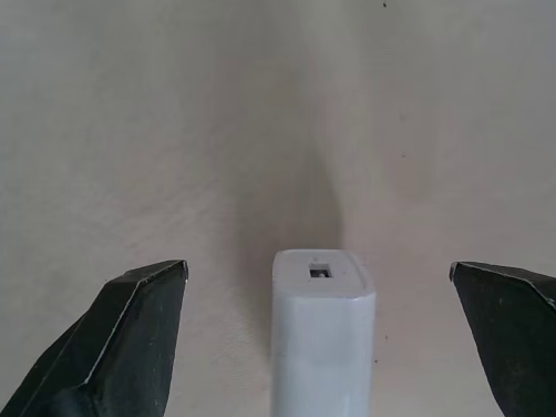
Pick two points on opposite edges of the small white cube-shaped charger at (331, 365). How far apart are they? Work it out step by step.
Real size ≈ 2.4 cm
Edges: (272, 365), (371, 366)
Size in pixels = √((371 - 272)² + (366 - 365)²) = 99 px
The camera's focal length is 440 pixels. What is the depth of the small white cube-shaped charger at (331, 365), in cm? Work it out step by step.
Distance from the camera = focal length · real size / size in pixels = 440 · 2.4 / 99 = 10.7 cm
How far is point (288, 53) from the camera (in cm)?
11.5
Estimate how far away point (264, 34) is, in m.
0.113
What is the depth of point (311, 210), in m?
0.126
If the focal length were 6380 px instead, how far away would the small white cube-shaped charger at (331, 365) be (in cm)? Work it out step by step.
Distance from the camera = focal length · real size / size in pixels = 6380 · 2.4 / 99 = 154.7 cm
